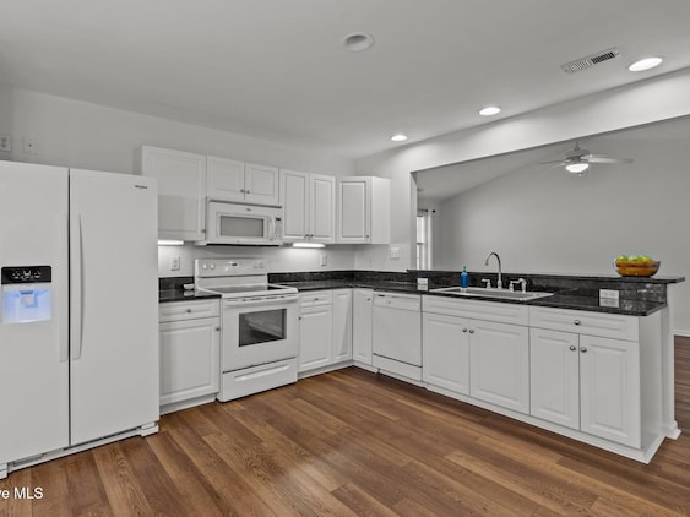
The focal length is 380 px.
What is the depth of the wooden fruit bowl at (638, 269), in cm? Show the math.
Edges: (616, 270), (659, 268)
True size ≈ 30.2 cm
Size in the image = √((659 - 616)² + (270 - 268)²) = 43 px
Distance = focal length · true size / size in the image = 380 · 30.2 / 43 = 266.9 cm
